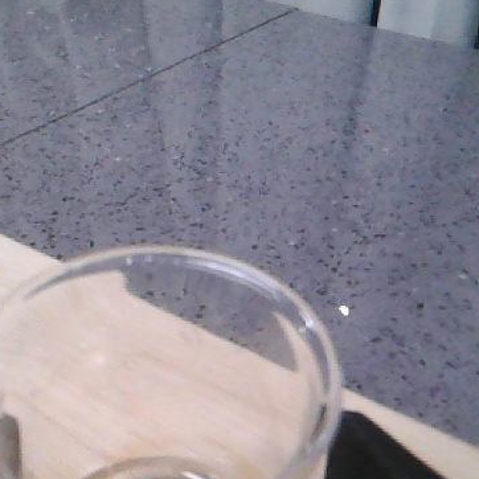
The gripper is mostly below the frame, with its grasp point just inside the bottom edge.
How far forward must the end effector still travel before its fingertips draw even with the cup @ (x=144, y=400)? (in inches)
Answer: 1.4in
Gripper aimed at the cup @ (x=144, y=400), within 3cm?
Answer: yes
